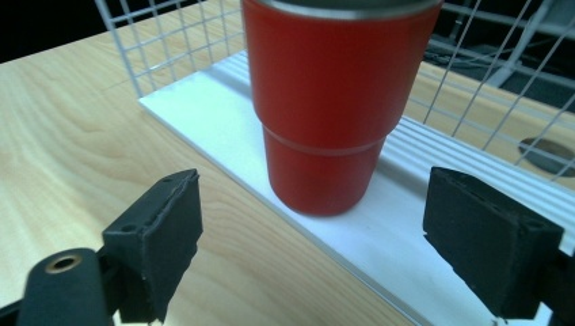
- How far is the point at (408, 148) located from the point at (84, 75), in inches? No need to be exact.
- ~15 in
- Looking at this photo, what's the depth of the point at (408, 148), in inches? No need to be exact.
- ~10 in
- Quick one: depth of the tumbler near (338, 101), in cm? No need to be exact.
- ~12 cm
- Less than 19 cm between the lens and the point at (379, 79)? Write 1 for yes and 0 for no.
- 1
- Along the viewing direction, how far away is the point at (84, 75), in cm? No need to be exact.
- ~35 cm
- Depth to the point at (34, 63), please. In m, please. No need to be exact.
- ~0.37 m
